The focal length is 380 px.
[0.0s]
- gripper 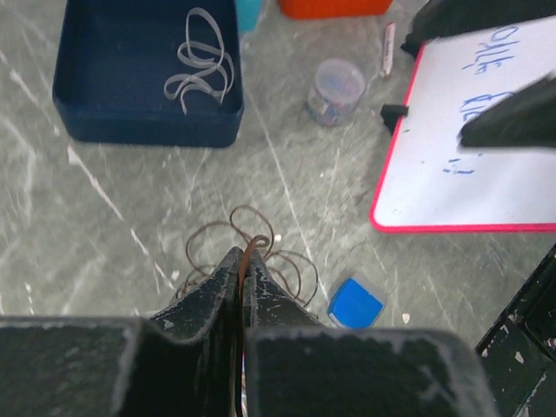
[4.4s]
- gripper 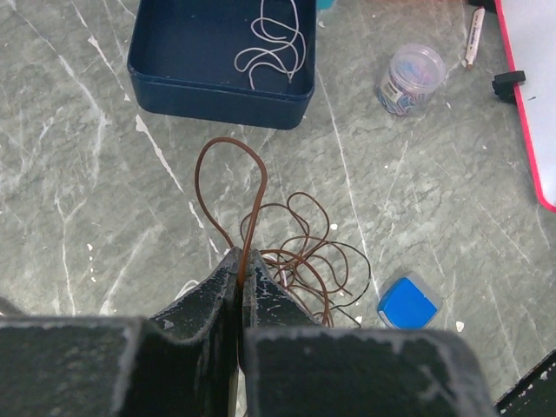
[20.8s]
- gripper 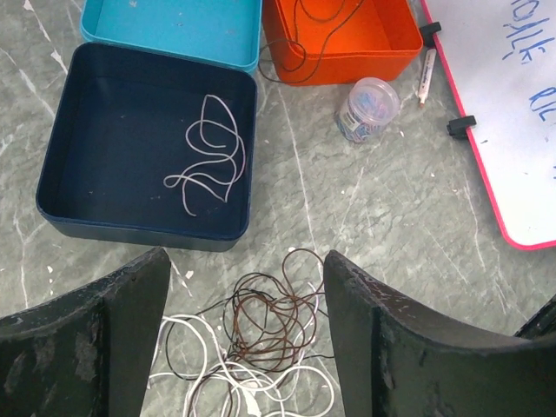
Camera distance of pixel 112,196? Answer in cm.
37.1 cm

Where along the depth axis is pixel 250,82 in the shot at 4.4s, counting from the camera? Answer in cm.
42.5 cm

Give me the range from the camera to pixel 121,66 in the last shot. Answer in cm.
38.9 cm

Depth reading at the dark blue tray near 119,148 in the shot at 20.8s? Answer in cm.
38.9 cm

